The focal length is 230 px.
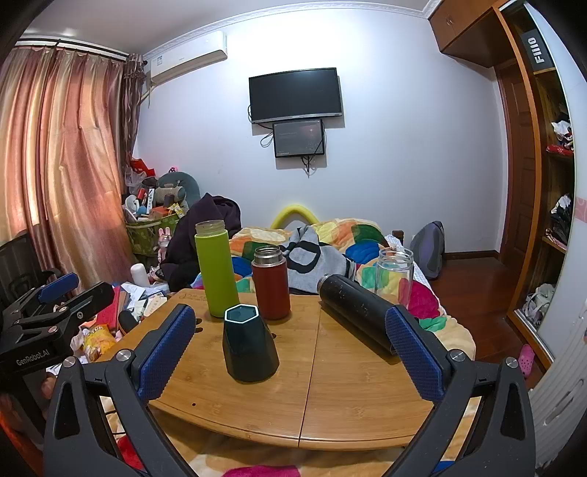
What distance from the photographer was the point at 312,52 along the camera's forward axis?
56.00 inches

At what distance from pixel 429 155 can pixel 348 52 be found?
1.130m

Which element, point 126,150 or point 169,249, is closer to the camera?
point 169,249

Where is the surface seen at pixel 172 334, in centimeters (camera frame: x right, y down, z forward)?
(-4.9, 3.8, 8.2)

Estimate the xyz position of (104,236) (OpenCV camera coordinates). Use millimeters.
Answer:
(-1566, -65, 1463)

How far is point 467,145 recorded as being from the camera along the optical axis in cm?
144.6

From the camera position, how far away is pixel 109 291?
0.760 ft

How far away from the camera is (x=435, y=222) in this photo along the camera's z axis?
162.7 centimetres

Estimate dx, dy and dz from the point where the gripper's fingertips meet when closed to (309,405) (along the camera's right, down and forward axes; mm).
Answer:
(24, 154, 88)

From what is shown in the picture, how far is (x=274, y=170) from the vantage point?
1.853 meters

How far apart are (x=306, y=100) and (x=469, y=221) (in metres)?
1.858

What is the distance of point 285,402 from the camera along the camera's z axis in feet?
0.732

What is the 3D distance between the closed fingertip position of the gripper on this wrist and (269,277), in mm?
252

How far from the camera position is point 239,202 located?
2.002m

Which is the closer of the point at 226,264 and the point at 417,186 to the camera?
the point at 226,264

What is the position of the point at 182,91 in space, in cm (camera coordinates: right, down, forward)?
(-105.0, -151.3, 169.5)

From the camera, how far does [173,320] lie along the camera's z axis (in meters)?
0.087

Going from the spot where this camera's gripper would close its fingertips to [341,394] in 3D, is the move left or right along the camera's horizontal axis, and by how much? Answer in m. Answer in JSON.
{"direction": "right", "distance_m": 0.064}

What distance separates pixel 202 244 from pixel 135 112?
241.6 cm

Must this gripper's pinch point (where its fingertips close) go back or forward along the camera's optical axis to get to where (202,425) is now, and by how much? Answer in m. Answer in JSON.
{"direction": "forward", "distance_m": 0.055}

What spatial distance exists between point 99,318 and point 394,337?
1078mm

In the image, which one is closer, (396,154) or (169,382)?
(169,382)

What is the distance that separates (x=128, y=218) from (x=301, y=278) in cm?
190.4

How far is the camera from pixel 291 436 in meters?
0.176

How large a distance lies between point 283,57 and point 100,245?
2231mm

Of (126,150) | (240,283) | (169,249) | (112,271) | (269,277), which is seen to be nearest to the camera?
(269,277)

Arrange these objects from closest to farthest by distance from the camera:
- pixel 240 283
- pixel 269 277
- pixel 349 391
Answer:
1. pixel 349 391
2. pixel 269 277
3. pixel 240 283
